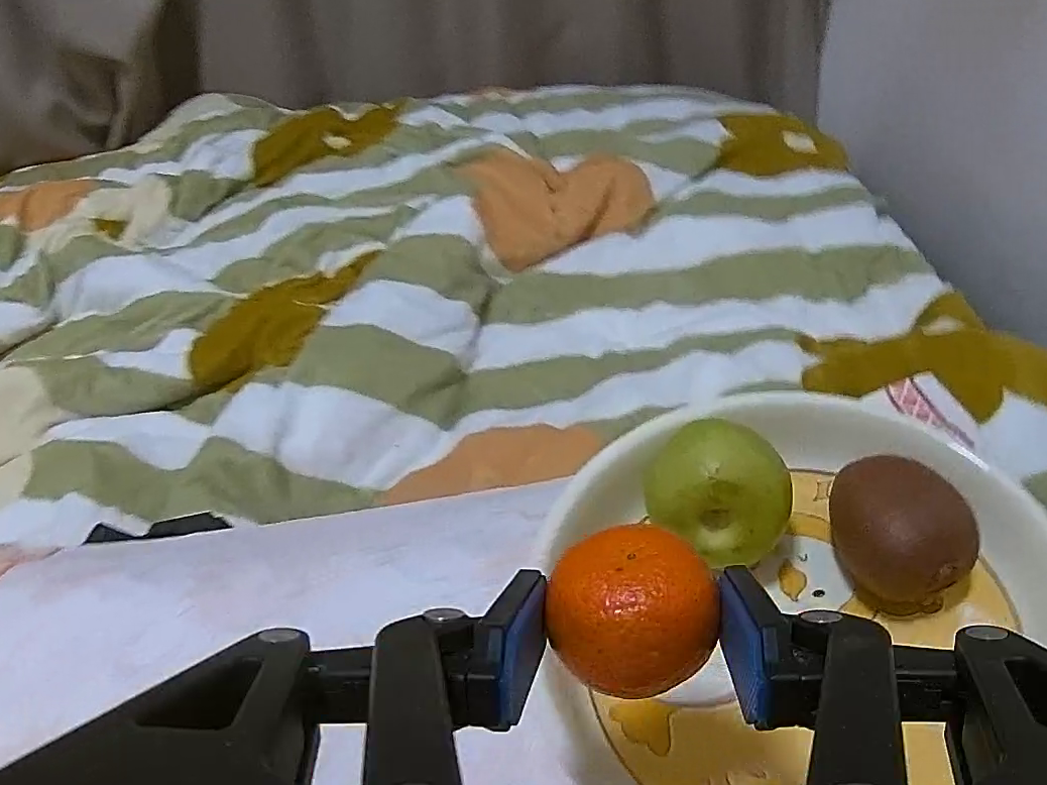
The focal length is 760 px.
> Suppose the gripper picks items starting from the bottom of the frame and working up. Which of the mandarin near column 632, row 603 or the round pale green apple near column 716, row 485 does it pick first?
the mandarin
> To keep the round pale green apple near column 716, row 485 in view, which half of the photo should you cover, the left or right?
left
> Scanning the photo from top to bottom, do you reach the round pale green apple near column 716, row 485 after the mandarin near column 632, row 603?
no
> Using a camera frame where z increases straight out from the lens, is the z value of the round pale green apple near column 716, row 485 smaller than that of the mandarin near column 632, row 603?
no
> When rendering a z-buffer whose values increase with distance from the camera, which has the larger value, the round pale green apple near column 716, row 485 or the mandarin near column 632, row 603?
the round pale green apple
